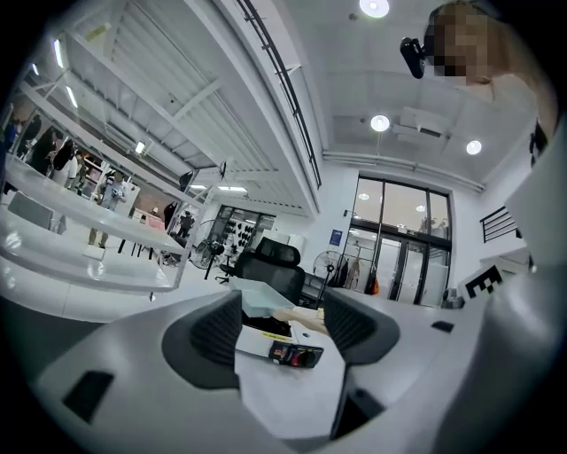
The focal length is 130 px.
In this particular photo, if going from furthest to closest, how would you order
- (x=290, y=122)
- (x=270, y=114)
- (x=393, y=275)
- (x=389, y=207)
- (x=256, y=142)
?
(x=389, y=207), (x=393, y=275), (x=256, y=142), (x=290, y=122), (x=270, y=114)

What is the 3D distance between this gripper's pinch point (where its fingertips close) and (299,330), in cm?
33.0

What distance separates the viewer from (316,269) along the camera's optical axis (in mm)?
3514

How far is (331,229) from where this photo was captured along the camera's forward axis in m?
3.844

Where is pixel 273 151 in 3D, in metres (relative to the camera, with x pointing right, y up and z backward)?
(-0.165, 1.132, -1.844)

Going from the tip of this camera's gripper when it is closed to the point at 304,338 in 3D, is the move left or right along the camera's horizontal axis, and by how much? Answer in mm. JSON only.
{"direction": "right", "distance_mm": 45}

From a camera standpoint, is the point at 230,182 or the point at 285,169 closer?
the point at 285,169

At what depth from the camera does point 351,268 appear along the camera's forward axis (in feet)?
10.562

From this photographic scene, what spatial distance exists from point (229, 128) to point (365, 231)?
4.211 metres

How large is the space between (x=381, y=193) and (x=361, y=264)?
2.442m

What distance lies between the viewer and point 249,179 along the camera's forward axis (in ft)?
9.966

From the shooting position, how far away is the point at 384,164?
3.634m

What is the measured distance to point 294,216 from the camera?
4398mm

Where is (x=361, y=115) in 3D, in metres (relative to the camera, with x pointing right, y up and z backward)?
(2.363, 3.394, -3.047)

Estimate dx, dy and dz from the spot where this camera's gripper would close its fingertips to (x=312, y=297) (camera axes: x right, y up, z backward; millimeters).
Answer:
(677, -1681, -2920)

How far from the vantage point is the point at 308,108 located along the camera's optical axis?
2.812m

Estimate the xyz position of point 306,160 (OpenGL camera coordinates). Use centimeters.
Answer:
(39.5, 119.9, -227.5)

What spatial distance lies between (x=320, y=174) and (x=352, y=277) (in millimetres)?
3455

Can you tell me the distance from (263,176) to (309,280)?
2.891m

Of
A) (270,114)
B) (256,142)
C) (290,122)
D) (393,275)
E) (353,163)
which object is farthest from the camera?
(353,163)

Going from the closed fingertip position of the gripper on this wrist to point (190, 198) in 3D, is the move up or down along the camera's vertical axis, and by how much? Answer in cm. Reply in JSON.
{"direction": "up", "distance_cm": 28.1}

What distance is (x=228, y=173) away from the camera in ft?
11.147

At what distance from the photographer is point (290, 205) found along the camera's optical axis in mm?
4421

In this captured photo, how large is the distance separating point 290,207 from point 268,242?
3612 mm

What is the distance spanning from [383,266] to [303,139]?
3.905m

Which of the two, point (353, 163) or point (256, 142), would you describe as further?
point (353, 163)

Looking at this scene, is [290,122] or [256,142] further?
[256,142]
